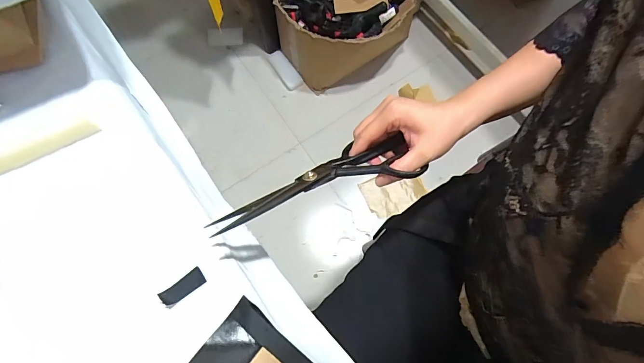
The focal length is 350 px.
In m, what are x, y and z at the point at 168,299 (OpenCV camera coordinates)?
(-0.156, 0.120, 0.357)

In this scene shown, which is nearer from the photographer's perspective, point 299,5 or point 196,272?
point 196,272

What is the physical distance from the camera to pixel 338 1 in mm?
1041

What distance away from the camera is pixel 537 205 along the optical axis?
0.881 ft

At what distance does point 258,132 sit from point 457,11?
2.555 ft

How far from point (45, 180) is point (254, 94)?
891 mm

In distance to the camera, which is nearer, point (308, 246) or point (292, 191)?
point (292, 191)

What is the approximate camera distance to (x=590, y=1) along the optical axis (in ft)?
1.252

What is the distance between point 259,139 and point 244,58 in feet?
1.081

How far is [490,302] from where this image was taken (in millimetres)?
366

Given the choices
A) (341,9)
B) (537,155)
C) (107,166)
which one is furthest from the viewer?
(341,9)

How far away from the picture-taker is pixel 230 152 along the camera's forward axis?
3.890 feet

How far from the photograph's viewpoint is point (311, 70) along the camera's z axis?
3.815ft

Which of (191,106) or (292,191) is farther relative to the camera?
(191,106)

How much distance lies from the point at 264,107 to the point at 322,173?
0.906m

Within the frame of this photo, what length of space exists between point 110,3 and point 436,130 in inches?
60.50

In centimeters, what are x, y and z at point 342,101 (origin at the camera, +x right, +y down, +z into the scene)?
(7.0, -27.8, 122.1)

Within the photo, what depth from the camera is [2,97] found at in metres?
0.429

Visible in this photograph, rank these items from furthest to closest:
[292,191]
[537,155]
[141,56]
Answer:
[141,56] > [292,191] > [537,155]

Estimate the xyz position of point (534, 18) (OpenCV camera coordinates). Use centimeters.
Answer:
(80.2, -61.7, 132.6)

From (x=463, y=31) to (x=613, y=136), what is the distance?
1119 millimetres

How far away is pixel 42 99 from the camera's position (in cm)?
43.2

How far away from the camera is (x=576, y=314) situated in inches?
9.25
